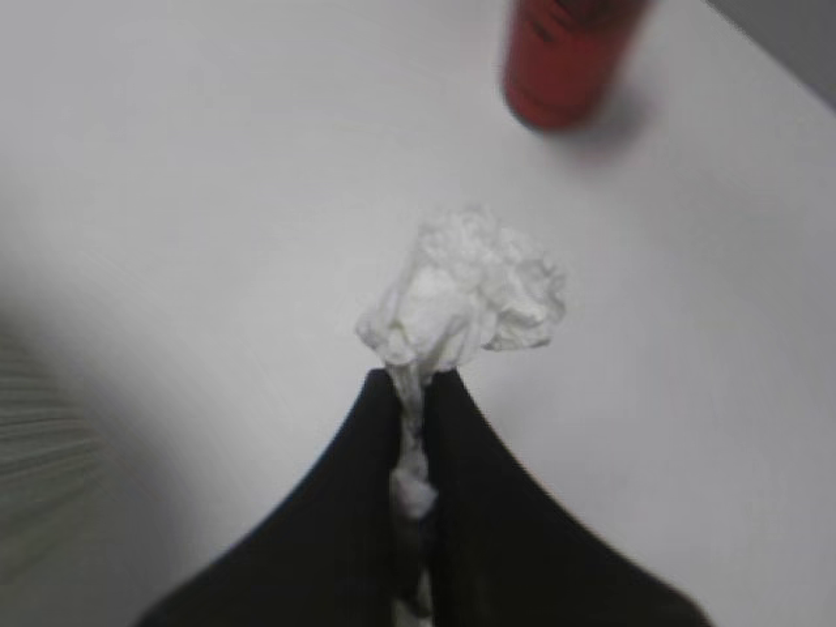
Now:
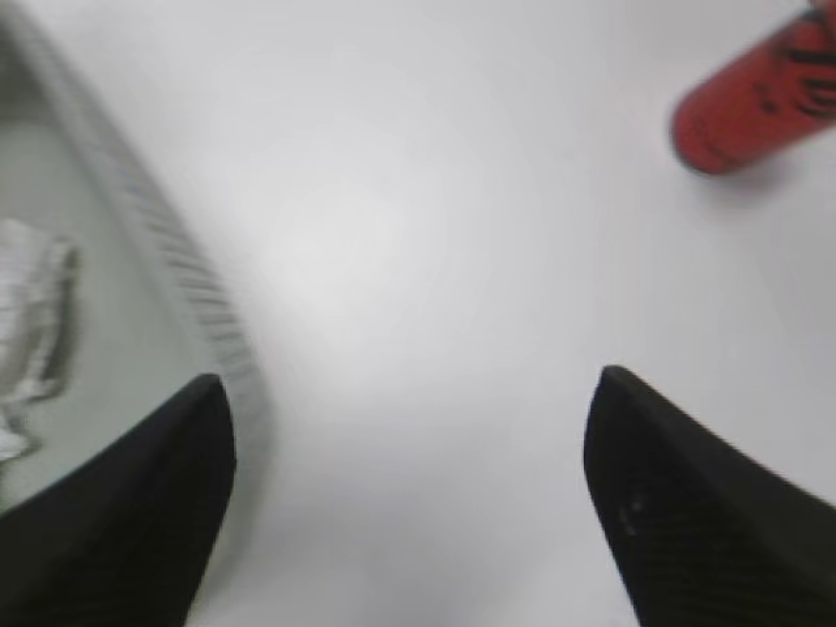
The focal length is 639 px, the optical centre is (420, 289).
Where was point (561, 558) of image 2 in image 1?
hidden
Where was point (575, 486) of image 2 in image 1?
hidden
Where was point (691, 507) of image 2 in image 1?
on the gripper
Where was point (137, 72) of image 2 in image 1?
out of view
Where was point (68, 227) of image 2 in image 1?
out of view
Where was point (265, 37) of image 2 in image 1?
[63, 89]
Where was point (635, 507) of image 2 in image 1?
on the gripper
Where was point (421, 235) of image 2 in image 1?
[257, 246]
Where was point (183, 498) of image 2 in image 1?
on the gripper
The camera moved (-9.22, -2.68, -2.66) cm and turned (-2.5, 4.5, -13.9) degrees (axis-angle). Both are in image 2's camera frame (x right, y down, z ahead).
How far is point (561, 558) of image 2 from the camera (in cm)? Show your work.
Match in image 1: hidden, so can't triangulate
Estimated depth ~ 31.1 cm
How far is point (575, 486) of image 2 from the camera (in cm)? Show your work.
Match in image 1: hidden, so can't triangulate
Estimated depth ~ 31.5 cm
